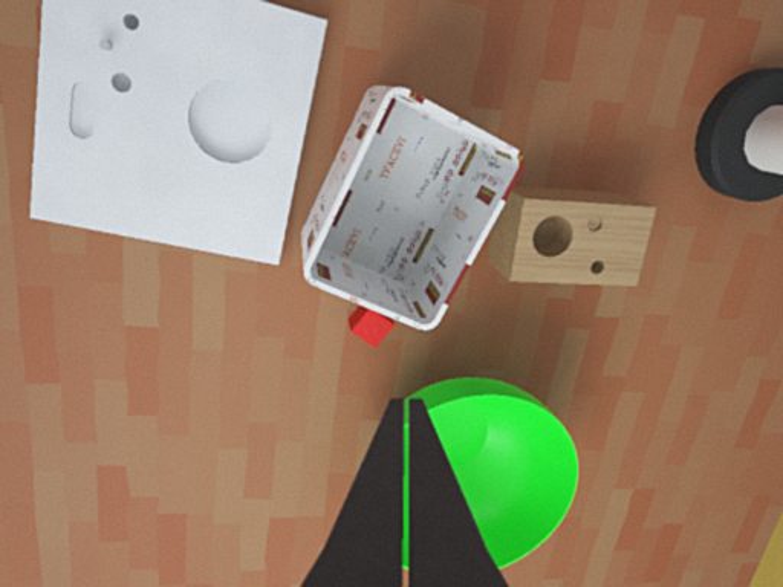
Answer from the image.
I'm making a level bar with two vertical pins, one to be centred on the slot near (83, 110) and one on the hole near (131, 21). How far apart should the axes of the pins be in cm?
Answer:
5.7
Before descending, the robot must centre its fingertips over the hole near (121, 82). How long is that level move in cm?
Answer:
13.5
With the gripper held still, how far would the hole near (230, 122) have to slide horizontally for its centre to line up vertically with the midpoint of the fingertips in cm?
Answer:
7.5
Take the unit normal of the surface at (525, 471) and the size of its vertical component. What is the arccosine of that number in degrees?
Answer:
52
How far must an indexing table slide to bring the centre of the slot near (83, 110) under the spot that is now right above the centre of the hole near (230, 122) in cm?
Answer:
8.1
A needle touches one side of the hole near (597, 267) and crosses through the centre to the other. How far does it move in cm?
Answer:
1.0
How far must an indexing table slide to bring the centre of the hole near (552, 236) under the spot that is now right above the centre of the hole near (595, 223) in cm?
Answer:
2.9
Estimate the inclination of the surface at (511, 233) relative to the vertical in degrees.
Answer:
2
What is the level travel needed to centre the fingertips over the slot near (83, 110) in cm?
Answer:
14.9
